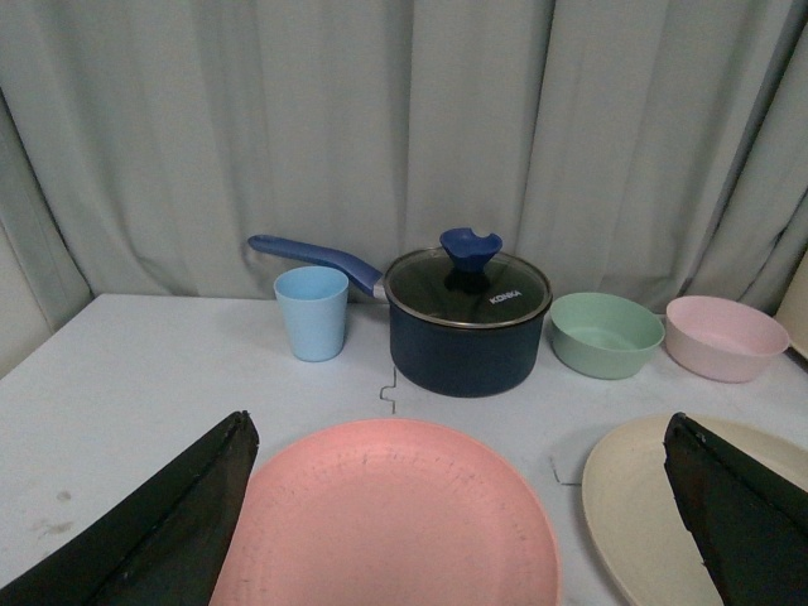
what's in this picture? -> it shows some kitchenware, including a lidded pot, a cup, bowls and plates, on a white table in front of a grey curtain.
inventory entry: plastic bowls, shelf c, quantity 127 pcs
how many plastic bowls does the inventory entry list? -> it lists 127 pcs.
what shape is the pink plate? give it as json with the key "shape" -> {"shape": "round"}
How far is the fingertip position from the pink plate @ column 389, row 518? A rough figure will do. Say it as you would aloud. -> Thirty-one centimetres.
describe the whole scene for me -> a white tabletop holds a dark blue pot with a glass lid, a light blue cup, a green bowl and a pink bowl towards the back. a pink plate and a cream plate sit nearer the camera, with two dark gripper fingers reaching in from the bottom corners. a grey curtain hangs behind it all.
